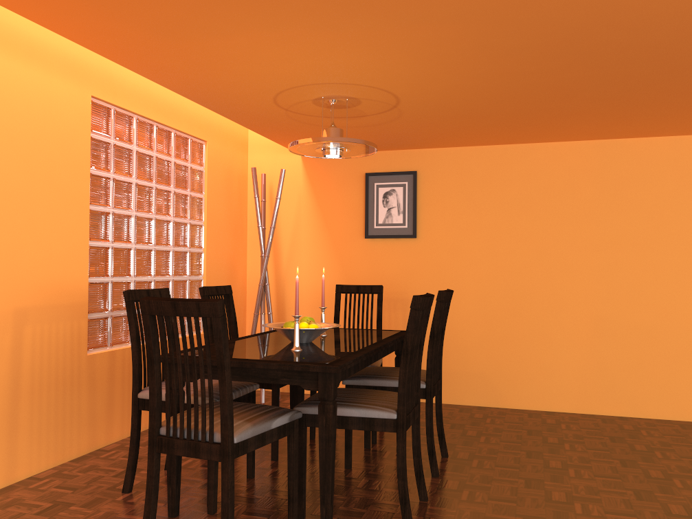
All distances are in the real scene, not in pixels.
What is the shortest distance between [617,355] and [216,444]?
2.85 meters

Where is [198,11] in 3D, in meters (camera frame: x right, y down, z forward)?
(-0.48, -0.80, 1.96)

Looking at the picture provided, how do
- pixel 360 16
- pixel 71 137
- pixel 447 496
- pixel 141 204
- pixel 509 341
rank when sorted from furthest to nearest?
1. pixel 509 341
2. pixel 141 204
3. pixel 71 137
4. pixel 447 496
5. pixel 360 16

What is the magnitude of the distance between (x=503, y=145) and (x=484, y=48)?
1.79 m

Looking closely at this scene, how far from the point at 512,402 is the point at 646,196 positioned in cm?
153

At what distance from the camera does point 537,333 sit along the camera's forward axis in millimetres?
3897

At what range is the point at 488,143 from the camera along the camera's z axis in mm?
3941

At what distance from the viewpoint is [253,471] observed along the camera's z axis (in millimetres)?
2584

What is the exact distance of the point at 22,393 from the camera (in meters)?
2.54

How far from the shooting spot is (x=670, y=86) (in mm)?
2714

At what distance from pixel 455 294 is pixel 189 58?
7.76 ft

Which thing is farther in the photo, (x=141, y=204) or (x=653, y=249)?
(x=653, y=249)

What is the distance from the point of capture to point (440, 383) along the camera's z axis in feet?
9.41

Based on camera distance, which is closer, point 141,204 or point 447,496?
point 447,496

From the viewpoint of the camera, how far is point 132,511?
87.4 inches

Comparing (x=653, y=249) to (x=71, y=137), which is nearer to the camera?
(x=71, y=137)

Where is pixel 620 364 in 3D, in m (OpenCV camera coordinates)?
(1.69, 0.65, 3.75)

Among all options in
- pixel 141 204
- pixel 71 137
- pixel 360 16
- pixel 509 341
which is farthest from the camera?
pixel 509 341

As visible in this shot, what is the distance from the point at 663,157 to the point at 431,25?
2330mm

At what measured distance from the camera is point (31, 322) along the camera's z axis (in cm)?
259

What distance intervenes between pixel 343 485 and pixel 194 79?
1844 mm

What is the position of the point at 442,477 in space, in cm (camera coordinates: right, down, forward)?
(41, 93, 261)

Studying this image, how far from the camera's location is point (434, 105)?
3.05m
